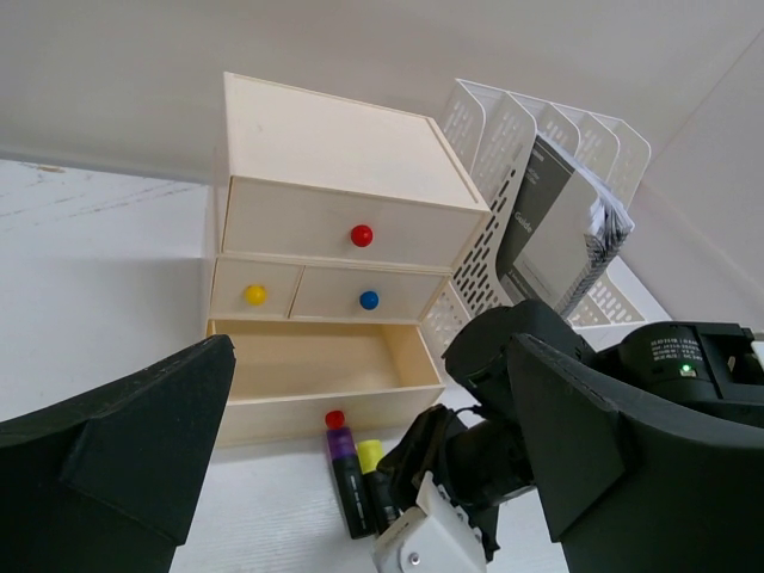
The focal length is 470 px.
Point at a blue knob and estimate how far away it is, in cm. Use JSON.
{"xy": [370, 299], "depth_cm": 46.3}
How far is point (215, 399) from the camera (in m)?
0.137
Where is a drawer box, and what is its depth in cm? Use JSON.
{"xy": [330, 293], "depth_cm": 45.0}
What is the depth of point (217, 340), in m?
0.141
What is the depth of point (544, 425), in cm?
11.7
